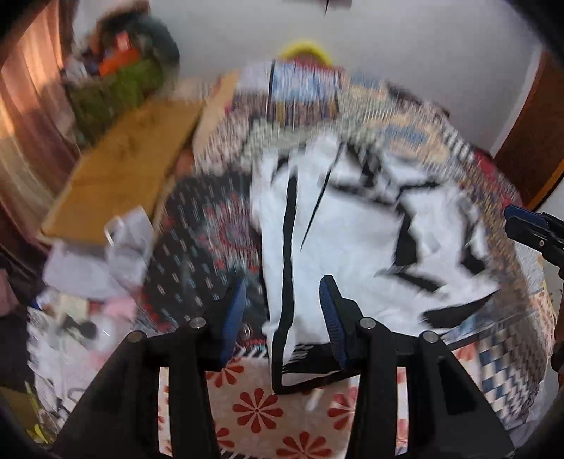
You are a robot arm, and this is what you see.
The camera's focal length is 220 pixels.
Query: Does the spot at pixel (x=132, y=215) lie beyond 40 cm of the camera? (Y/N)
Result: N.
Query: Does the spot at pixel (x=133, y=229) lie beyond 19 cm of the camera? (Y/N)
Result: Y.
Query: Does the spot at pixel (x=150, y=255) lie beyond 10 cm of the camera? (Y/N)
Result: Y.
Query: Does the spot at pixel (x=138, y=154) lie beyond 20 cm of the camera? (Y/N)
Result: Y.
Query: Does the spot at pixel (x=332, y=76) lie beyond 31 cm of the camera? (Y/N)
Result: Y.
